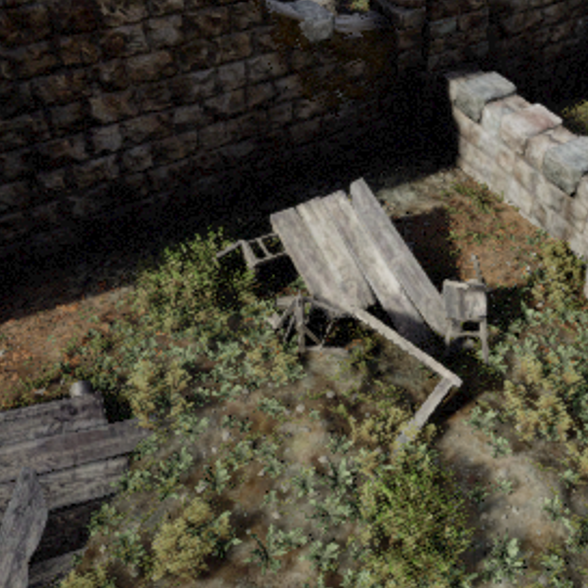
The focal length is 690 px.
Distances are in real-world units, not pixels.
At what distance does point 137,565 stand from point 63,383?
2656 mm

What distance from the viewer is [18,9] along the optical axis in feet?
27.9

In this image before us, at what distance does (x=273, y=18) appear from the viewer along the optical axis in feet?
32.2

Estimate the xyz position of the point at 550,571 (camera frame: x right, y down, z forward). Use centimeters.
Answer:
(254, 266, 708)

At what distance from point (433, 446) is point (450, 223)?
4096mm

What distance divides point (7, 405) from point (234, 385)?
8.46 ft

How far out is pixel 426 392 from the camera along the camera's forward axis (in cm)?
882

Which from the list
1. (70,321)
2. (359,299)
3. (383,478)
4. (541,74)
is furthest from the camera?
(541,74)

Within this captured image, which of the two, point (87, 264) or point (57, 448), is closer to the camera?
point (57, 448)

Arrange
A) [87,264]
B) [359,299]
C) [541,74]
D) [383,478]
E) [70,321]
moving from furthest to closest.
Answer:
[541,74] > [87,264] > [70,321] > [359,299] > [383,478]

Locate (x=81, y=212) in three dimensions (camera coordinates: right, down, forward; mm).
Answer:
(-2991, -1270, 10871)

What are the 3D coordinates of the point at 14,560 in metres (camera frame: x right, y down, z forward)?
(-2.45, 2.33, 7.73)

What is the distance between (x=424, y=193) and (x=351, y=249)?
260 cm

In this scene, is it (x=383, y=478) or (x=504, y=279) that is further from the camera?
(x=504, y=279)

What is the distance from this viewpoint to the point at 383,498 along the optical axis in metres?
7.62

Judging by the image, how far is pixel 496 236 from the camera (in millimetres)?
10612

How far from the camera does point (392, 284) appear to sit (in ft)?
31.6

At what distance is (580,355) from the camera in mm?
8863

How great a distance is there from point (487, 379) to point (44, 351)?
5.67 meters

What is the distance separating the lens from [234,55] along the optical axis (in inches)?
398

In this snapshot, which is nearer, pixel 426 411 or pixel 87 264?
pixel 426 411

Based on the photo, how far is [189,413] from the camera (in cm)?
901

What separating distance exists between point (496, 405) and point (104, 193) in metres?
6.33
